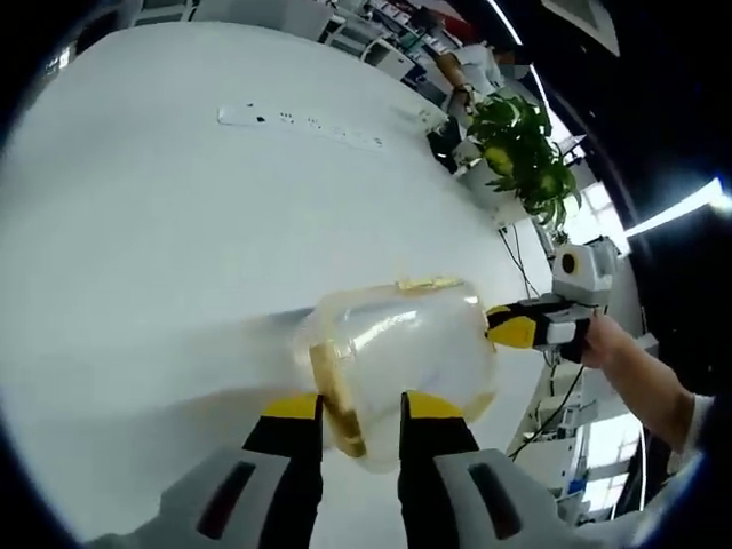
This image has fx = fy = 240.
distant one of the point at (395, 195), the point at (224, 192)	the point at (395, 195)
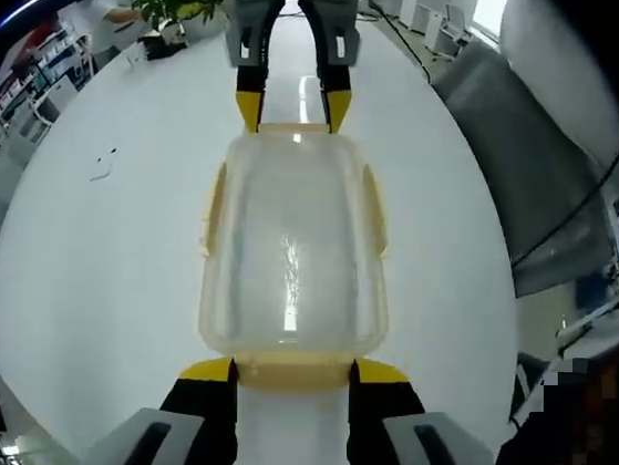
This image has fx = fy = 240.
distant one of the point at (247, 123), the point at (195, 249)	the point at (195, 249)
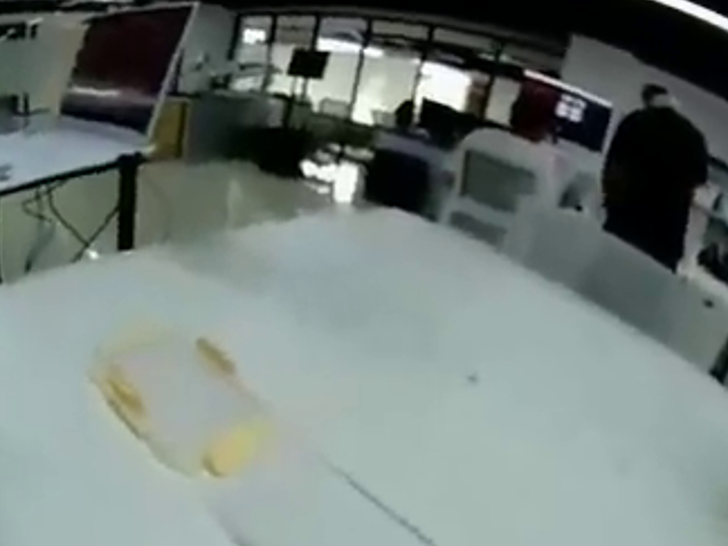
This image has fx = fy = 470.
distant one of the point at (286, 481), the point at (477, 97)	the point at (477, 97)
